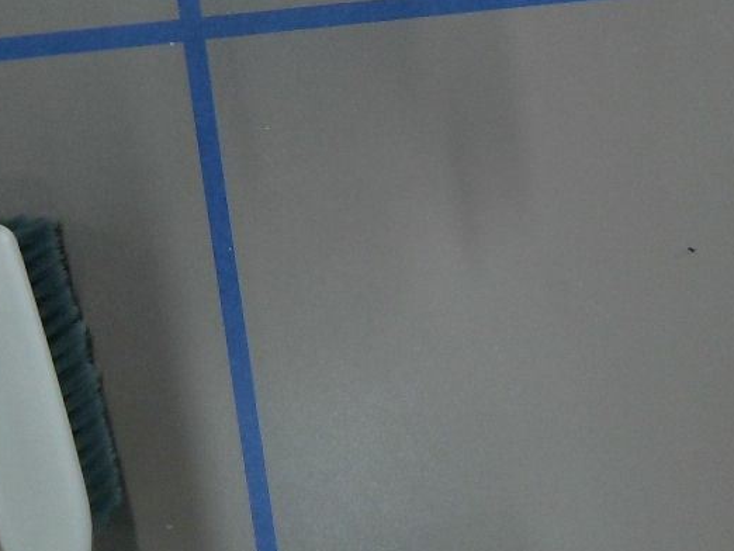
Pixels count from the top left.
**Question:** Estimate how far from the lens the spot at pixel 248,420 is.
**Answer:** 32.0 cm

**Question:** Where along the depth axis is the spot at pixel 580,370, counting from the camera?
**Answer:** 32.9 cm

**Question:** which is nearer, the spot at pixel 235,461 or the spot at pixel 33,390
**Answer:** the spot at pixel 33,390

